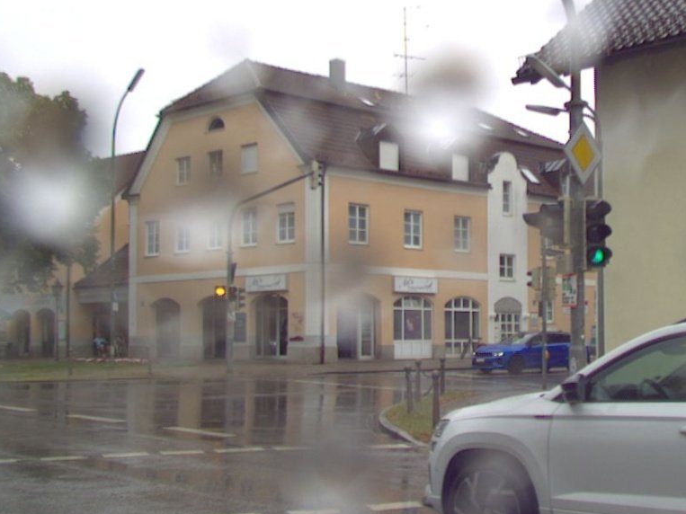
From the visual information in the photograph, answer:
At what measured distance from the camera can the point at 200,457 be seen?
4032 cm

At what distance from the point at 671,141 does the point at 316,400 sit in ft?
76.7

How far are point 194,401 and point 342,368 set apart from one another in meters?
9.13

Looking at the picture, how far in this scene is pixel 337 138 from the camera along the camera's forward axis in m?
39.5

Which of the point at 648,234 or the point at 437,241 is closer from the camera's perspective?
the point at 648,234

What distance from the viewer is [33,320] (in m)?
50.4

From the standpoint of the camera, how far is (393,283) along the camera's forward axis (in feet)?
127

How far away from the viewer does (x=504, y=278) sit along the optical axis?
43.0m

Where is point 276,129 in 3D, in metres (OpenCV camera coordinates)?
(-2.72, -5.18, 38.36)

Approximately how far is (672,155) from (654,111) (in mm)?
852

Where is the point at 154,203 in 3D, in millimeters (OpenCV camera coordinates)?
(-8923, -2449, 43746)

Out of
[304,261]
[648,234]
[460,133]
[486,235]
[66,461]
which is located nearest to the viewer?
[66,461]

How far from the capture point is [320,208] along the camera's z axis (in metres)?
36.8

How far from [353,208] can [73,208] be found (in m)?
11.5

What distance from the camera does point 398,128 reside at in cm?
4325

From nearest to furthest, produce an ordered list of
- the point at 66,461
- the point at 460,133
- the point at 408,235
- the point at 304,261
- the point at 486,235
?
the point at 66,461, the point at 304,261, the point at 408,235, the point at 486,235, the point at 460,133

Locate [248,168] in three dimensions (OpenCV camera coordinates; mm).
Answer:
(-4009, -3713, 39550)

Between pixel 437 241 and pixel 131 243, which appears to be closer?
pixel 437 241

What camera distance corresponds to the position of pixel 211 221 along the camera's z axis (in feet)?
135

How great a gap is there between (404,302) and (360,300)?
188 centimetres

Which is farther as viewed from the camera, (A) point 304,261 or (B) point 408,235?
(B) point 408,235

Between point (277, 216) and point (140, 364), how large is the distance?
26.8 ft

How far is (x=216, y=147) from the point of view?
41000 mm
